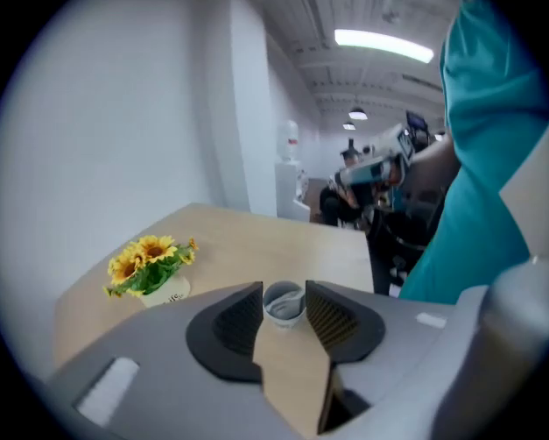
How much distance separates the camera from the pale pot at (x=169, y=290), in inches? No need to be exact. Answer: 9 in
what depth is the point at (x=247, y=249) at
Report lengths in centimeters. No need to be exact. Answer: 42 cm
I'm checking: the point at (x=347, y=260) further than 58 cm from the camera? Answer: no
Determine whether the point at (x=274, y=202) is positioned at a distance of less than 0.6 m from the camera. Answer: no
